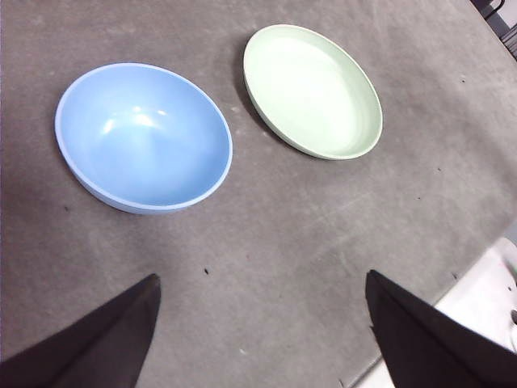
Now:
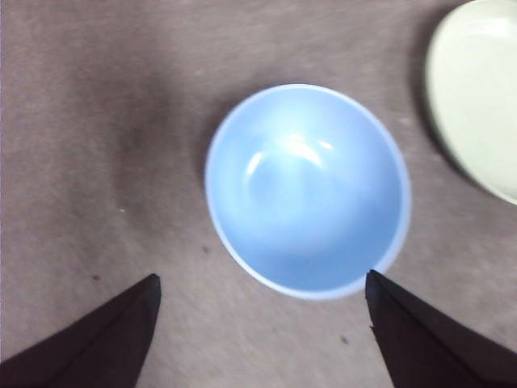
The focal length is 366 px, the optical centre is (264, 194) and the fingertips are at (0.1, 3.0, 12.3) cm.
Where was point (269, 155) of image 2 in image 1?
[119, 125]
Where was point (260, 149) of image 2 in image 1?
[109, 118]
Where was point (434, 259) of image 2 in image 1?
[273, 204]
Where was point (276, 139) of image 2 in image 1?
[122, 112]
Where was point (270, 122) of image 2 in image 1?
[114, 96]
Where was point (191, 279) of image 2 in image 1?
[53, 233]
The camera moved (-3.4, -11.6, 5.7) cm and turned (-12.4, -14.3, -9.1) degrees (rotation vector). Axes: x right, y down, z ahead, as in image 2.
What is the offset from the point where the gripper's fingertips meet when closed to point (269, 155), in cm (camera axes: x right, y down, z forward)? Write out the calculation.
Match in image 1: (119, 125)
Lens distortion: small
With the camera's turn undone = (119, 125) rotated by (12.4, 14.3, 9.1) degrees = (229, 30)
Parallax in y = 30 − 155 = -125 px
Pixels from centre = 30 − 194 = -164 px
Depth = (focal length × move down − pixels from centre × move ahead) ÷ parallax = (366 × (-11.6) − (-164) × 5.7) ÷ (-125) = (-4245.6 − (-934.8)) ÷ (-125) = -3310.8 ÷ (-125) = 26.5 cm
Right of the camera = (x − centre x) × depth ÷ focal length = (269 − 264) × 26.5 ÷ 366 = 0.4 cm
Down from the camera = (y − centre y) × depth ÷ focal length = (155 − 194) × 26.5 ÷ 366 = -2.8 cm
Offset = (right, down, depth) − fingertips = (0.4, -2.8, 26.5) − (0.1, 3.0, 12.3) = (0.3, -5.8, 14.2) cm
Would the fingertips close on that exact spot? no
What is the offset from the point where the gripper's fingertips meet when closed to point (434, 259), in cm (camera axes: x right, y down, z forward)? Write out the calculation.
Match in image 1: (273, 204)
Lens distortion: small
With the camera's turn undone = (273, 204) rotated by (12.4, 14.3, 9.1) degrees = (373, 132)
Parallax in y = 132 − 259 = -127 px
Pixels from centre = 132 − 194 = -62 px
Depth = (focal length × move down − pixels from centre × move ahead) ÷ parallax = (366 × (-11.6) − (-62) × 5.7) ÷ (-127) = (-4245.6 − (-353.4)) ÷ (-127) = -3892.2 ÷ (-127) = 30.6 cm
Right of the camera ≈ 14.1 cm
Down from the camera ≈ 5.4 cm
Offset = (right, down, depth) − fingertips = (14.1, 5.4, 30.6) − (0.1, 3.0, 12.3) = (14.0, 2.4, 18.3) cm
Would the fingertips close on that exact spot? no
